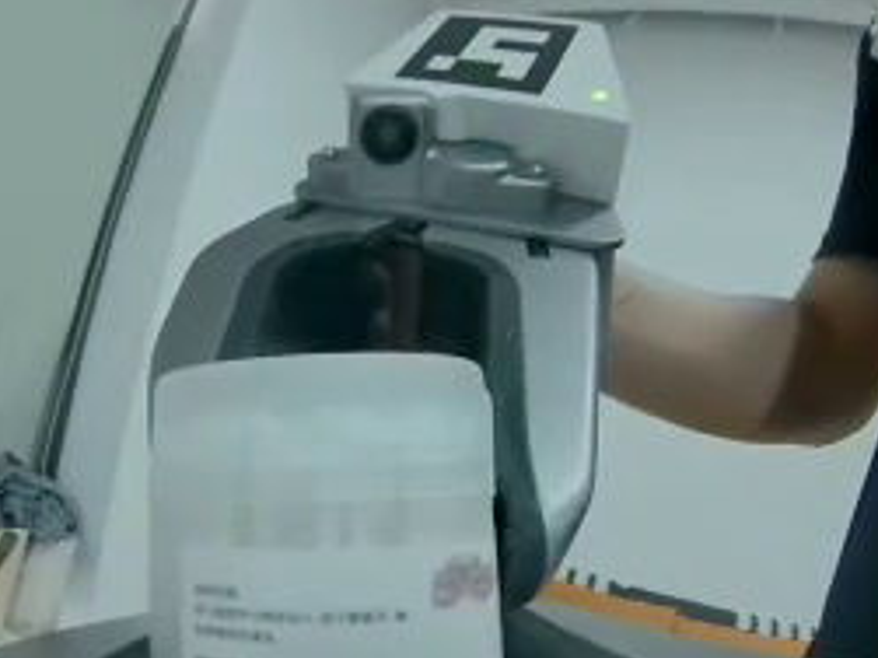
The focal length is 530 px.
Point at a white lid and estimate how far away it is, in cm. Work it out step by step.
Location: (334, 421)
Endpoints: (321, 355), (321, 498)
Apparent size = 498 − 355 = 143 px
True size ≈ 2.1 cm
Depth = focal length × true size ÷ apparent size = 530 × 2.1 ÷ 143 = 7.8 cm
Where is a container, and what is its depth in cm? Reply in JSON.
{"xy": [323, 565], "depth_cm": 6.9}
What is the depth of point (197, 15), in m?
1.38
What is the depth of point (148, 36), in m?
1.33
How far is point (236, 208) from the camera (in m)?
1.39
